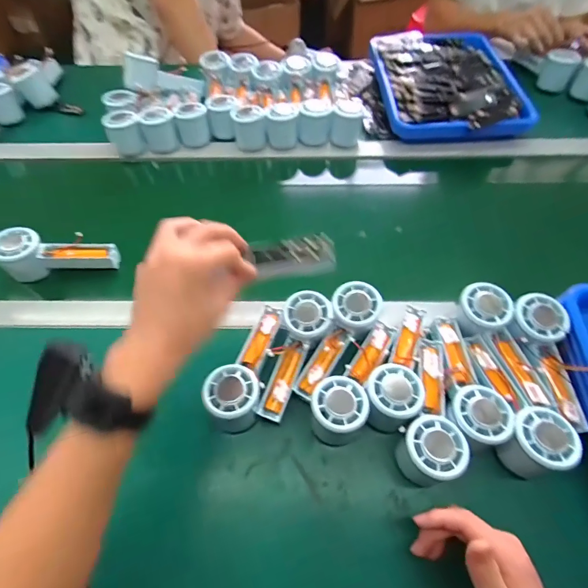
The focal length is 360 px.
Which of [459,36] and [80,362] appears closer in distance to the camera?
[80,362]

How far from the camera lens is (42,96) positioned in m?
0.746

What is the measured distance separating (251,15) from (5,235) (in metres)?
2.047

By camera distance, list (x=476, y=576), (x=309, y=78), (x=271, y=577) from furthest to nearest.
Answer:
1. (x=309, y=78)
2. (x=271, y=577)
3. (x=476, y=576)

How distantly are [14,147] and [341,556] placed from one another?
93.7 centimetres

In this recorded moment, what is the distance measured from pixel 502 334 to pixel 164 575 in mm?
437

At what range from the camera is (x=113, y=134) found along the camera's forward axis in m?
0.641

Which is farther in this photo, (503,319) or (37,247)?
(37,247)

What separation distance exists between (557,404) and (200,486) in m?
0.393

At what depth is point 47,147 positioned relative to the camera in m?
0.787

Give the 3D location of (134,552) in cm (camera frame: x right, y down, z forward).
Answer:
(-15.2, 24.6, 34.6)

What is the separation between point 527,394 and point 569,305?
0.387 ft

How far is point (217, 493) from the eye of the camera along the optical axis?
0.383m

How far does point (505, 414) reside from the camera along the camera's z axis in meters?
0.361

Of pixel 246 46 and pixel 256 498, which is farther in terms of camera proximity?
pixel 246 46

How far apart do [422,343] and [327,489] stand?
19.8 centimetres

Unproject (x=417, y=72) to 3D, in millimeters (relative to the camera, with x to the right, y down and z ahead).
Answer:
(237, -424, 696)

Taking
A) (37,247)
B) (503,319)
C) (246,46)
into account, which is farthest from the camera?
(246,46)

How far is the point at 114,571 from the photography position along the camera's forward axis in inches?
13.18

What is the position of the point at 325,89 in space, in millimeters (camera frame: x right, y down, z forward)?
(62, -403, 714)

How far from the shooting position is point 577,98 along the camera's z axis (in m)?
0.731

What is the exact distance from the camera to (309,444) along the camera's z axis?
40.6 cm

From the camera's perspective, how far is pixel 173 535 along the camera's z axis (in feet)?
1.177
